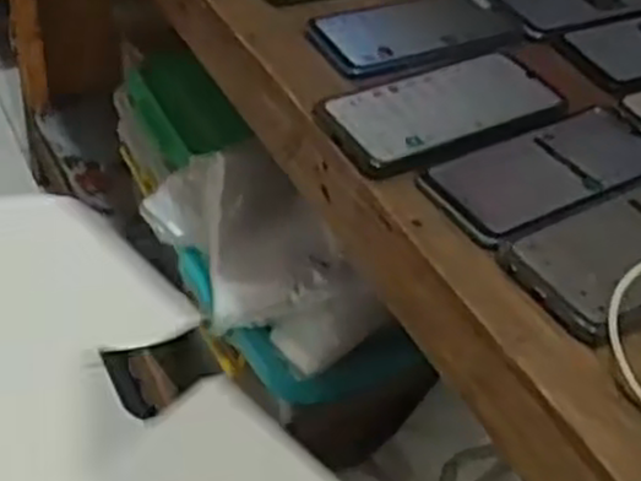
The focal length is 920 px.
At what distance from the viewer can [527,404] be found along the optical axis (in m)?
0.49

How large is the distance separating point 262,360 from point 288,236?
128mm

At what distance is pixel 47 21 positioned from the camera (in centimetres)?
140.9

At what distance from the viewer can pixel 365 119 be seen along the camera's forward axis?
2.001ft

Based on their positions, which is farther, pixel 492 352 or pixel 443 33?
pixel 443 33

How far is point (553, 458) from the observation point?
47.8 cm

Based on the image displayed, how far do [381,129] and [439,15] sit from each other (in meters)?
0.16

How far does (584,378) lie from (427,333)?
10.2 cm

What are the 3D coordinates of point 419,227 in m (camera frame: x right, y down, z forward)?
(0.059, -0.008, 0.552)

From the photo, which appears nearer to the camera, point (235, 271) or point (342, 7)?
point (342, 7)

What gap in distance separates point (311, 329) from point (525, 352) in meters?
0.42

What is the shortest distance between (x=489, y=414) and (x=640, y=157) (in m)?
0.20

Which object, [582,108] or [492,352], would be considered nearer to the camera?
[492,352]

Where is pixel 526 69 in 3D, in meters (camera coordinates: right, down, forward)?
(0.149, -0.125, 0.676)

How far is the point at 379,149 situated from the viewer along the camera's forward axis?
0.59 meters

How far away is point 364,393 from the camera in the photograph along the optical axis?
36.81 inches

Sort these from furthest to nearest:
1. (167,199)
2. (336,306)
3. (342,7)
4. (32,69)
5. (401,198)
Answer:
(32,69)
(167,199)
(336,306)
(342,7)
(401,198)

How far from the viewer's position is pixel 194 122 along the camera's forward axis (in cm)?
119.6

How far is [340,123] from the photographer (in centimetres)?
60.1

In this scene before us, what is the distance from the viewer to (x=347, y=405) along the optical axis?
0.94 m

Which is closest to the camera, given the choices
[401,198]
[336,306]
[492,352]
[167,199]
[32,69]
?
[492,352]

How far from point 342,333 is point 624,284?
421mm

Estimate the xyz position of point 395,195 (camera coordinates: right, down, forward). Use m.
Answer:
(0.046, -0.028, 0.569)
